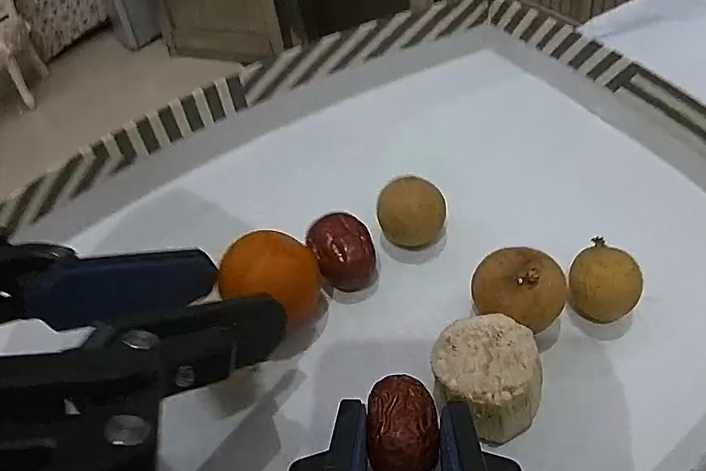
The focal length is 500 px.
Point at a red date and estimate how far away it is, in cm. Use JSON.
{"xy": [400, 408], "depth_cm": 11.8}
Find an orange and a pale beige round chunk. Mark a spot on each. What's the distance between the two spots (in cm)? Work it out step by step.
Orange: at (265, 261), depth ≈ 14.1 cm
Pale beige round chunk: at (486, 364), depth ≈ 12.6 cm
Difference in the image plane ≈ 6.7 cm
Depth difference = 14.1 − 12.6 = 1.5 cm
Straight-line distance = √(difference in the image plane² + depth difference²) = √(6.7² + 1.5²) = 6.9 cm
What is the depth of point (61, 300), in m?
0.106
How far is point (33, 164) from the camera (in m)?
1.662
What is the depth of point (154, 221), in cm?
19.5
